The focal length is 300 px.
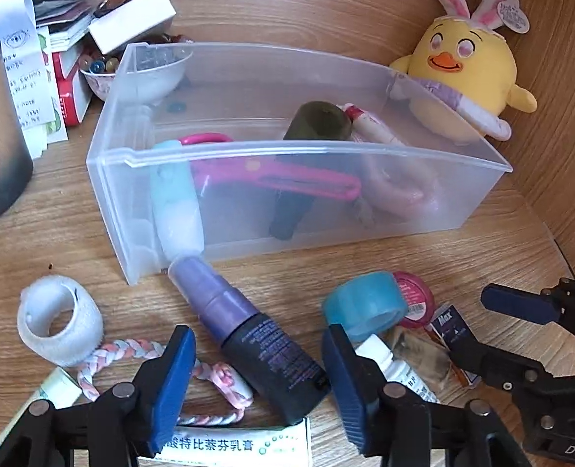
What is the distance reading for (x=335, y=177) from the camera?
0.131m

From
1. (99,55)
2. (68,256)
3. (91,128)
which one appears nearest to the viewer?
(68,256)

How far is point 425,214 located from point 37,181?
11.09 inches

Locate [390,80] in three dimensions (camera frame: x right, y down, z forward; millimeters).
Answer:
(109, -158, 270)

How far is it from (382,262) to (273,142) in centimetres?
11.4

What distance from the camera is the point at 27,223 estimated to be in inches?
5.60

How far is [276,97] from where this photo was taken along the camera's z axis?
0.826 feet

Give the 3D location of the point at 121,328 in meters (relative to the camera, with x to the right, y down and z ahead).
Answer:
(-0.077, 0.044, 0.120)

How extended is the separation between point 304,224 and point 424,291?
80 mm

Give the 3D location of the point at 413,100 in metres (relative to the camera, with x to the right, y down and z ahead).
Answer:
(0.125, -0.131, 0.256)

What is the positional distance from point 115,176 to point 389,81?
0.281 m

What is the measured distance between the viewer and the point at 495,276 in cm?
20.5

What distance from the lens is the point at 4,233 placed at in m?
0.132

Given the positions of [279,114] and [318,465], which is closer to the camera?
[318,465]

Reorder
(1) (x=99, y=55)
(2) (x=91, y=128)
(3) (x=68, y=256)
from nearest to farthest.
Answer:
(3) (x=68, y=256), (1) (x=99, y=55), (2) (x=91, y=128)

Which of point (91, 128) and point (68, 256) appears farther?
point (91, 128)

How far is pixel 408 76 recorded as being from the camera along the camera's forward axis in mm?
259

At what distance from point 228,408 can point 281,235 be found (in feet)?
0.289

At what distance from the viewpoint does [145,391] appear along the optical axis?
6.9cm

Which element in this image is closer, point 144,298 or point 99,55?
point 144,298

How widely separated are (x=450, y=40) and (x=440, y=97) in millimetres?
90

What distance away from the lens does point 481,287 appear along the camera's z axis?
0.629ft

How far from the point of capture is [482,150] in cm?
19.8
